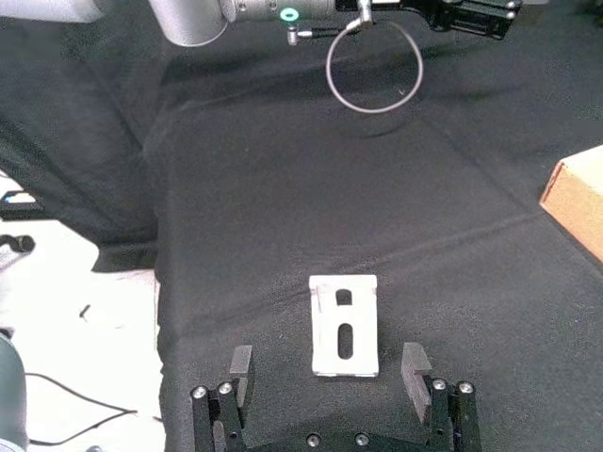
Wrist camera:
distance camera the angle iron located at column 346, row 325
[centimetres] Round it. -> About 22 centimetres
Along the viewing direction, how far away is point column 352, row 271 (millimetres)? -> About 246 millimetres
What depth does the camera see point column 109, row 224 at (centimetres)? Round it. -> About 114 centimetres
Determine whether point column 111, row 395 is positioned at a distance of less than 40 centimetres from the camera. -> No
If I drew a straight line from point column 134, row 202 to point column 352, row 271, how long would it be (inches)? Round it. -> About 39 inches
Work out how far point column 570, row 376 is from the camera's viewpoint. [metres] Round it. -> About 0.19 metres
